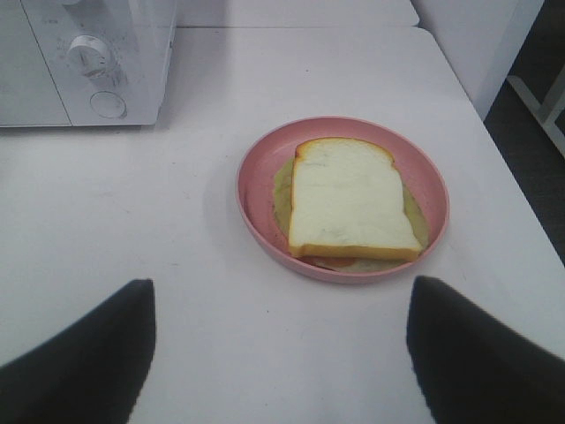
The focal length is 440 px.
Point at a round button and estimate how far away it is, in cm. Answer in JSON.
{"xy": [107, 103], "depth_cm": 47.8}
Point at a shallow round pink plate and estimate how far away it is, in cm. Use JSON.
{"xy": [266, 158], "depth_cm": 48.1}
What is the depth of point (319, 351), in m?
0.360
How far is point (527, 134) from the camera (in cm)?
167.4
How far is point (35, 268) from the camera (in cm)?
40.0
